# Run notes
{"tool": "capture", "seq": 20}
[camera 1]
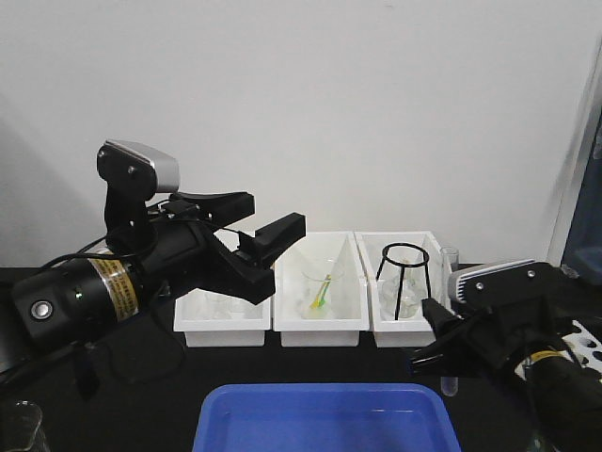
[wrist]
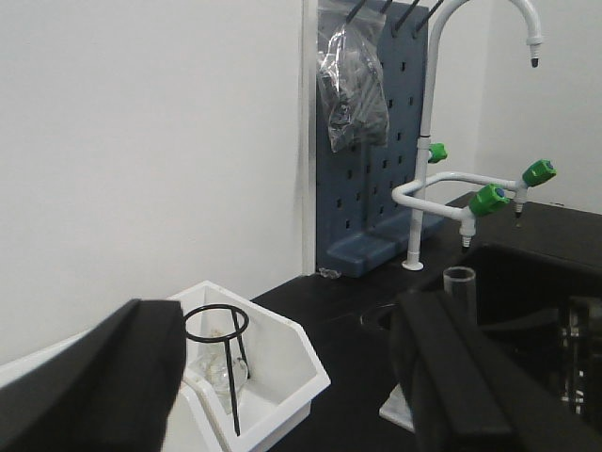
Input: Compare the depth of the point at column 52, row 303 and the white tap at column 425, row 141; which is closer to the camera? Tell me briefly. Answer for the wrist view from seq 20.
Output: Looks like the point at column 52, row 303.
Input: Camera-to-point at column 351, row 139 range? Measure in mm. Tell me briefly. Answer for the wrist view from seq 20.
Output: About 849 mm.
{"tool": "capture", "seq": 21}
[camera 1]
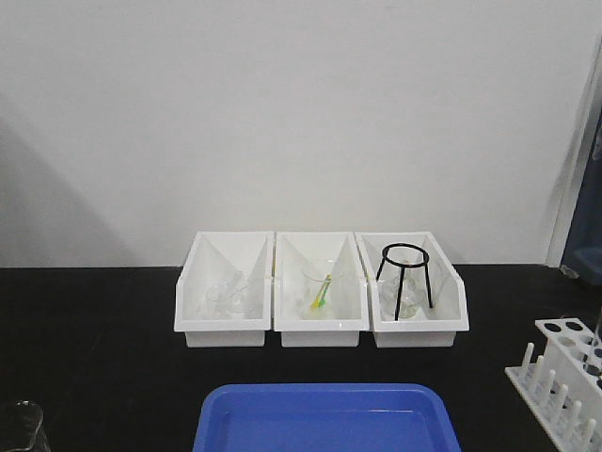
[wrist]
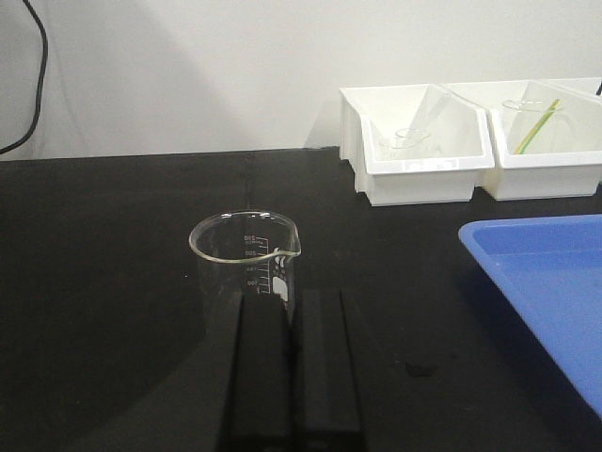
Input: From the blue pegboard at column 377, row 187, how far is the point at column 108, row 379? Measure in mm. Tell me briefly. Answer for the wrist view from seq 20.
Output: approx 1029 mm
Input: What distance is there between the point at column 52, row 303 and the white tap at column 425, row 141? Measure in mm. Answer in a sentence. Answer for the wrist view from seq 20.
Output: I'd say 706 mm.
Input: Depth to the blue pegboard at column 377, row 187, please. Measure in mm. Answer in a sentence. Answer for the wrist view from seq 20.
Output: Its depth is about 1087 mm.
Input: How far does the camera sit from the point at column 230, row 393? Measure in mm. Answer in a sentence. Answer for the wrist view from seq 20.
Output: I'd say 544 mm.
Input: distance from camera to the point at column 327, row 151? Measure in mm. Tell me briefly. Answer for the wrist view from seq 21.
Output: About 804 mm from the camera.
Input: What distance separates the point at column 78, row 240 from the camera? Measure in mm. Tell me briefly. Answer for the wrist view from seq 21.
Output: 540 mm, roughly.
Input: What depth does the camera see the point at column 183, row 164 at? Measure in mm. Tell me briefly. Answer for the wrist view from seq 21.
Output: Around 767 mm.
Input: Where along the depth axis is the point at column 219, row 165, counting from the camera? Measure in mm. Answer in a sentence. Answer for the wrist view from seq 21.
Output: It's roughly 753 mm from the lens.
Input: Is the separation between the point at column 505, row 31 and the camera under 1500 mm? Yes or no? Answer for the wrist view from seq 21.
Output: yes
